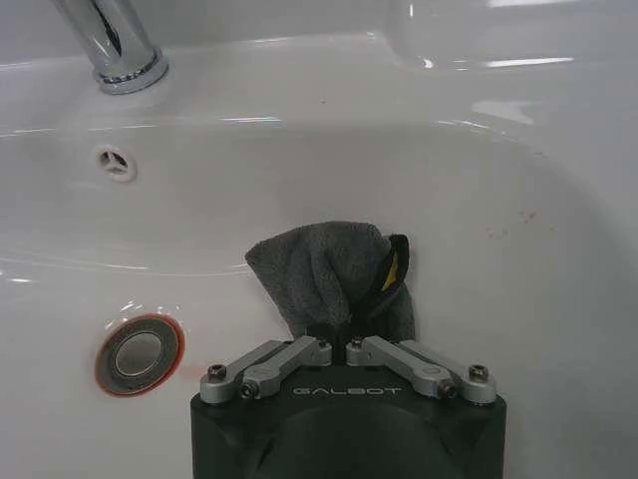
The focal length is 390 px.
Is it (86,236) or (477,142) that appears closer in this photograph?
(477,142)

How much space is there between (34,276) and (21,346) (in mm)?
54

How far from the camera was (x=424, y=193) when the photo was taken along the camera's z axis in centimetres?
22.0

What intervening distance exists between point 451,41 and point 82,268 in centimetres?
31.0

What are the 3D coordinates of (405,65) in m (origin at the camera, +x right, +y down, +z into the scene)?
(0.057, -0.111, 0.240)

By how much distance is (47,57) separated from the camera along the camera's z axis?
302 mm

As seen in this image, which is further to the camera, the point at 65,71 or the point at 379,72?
the point at 65,71

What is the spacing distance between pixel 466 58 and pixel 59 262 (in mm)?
326

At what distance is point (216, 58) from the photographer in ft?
0.902

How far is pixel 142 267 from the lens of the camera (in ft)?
0.973

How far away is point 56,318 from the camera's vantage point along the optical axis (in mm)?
295

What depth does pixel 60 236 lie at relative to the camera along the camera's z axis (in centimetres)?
29.6

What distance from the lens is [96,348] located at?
283mm

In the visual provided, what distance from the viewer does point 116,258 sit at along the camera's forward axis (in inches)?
11.76

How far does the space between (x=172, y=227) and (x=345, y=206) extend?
127 mm

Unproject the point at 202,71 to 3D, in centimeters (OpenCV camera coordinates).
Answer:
(-7.6, -11.9, 26.7)

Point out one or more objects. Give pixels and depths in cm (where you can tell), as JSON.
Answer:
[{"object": "small black towel", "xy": [324, 270]}, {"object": "drain", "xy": [138, 353], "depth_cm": 27.7}]

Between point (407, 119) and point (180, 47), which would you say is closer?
point (407, 119)
